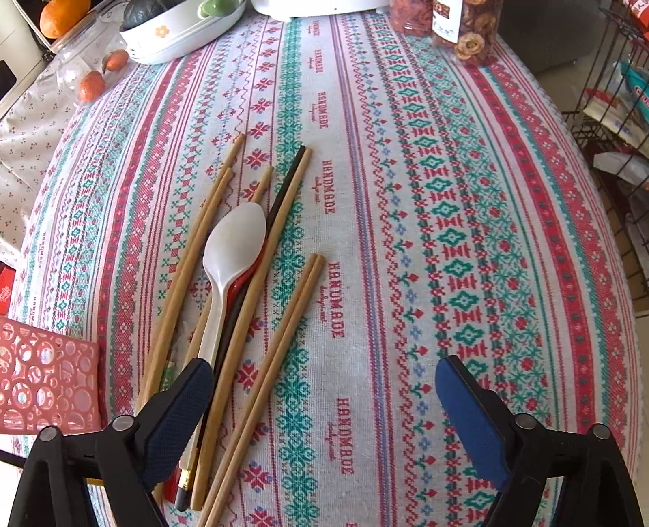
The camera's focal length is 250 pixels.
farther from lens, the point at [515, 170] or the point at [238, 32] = the point at [238, 32]
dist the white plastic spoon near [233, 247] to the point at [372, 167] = 98 millimeters
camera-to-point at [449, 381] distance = 102 millimeters
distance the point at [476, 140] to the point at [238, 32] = 307 millimeters
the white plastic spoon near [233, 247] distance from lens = 159 millimeters
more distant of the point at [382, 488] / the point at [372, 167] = the point at [372, 167]
